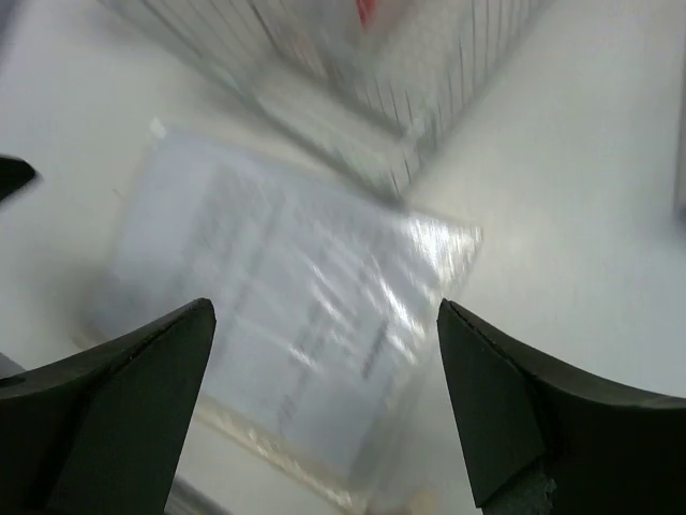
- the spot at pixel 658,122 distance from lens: 28.7 cm
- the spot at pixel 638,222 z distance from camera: 28.5 cm
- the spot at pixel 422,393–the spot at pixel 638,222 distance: 19.2 cm
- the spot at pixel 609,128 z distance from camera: 29.5 cm
